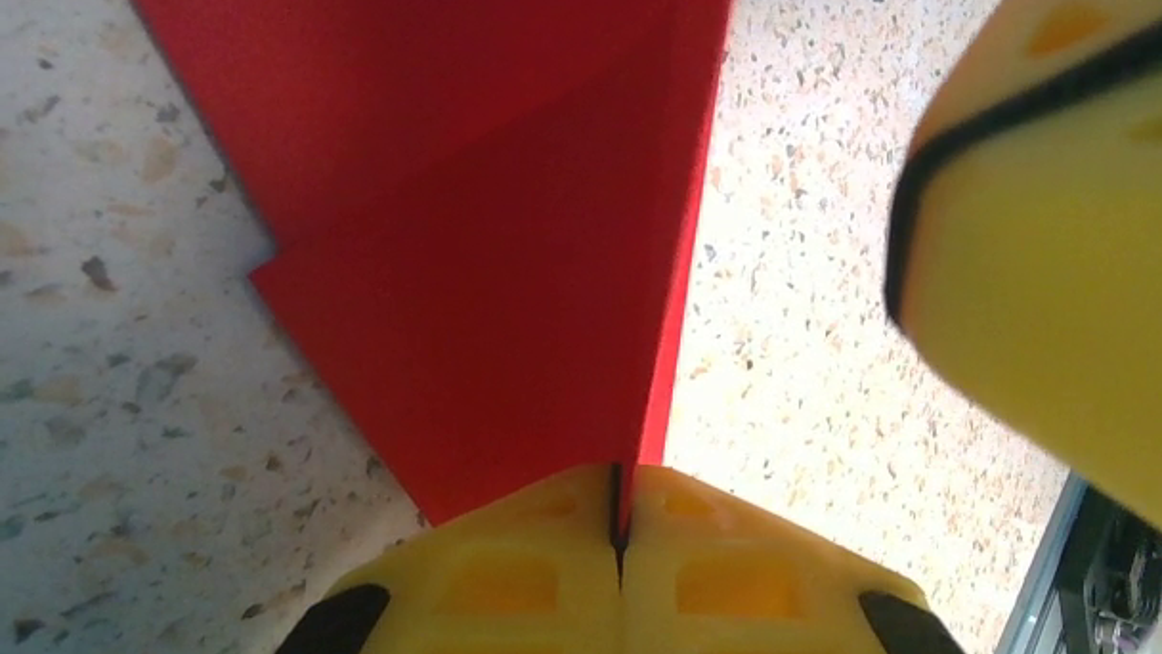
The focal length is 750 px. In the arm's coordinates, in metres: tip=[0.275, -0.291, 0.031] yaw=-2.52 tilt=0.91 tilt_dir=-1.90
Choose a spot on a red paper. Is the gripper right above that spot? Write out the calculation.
Red paper: at (478, 121)
Spot straight below the gripper: (520, 471)
Error right in the image ≈ -0.007 m
Error up in the image ≈ 0.049 m
Image right, in the arm's axes = (cos(yaw), sin(yaw)) = (cos(-2.52), sin(-2.52)) = (-0.813, -0.582)
Image up, in the arm's axes = (-sin(yaw), cos(yaw)) = (0.582, -0.813)
Move = error right × image right + error up × image up = -0.007 × (-0.813, -0.582) + 0.049 × (0.582, -0.813) = (0.034, -0.036) m
Goal = tip + move = (0.275, -0.291) + (0.034, -0.036) = (0.309, -0.327) m
Length of the move = √(0.034² + (-0.036)²) = 0.050 m
Lined up (within 0.02 m)? 0.050 ≥ 0.02, so no
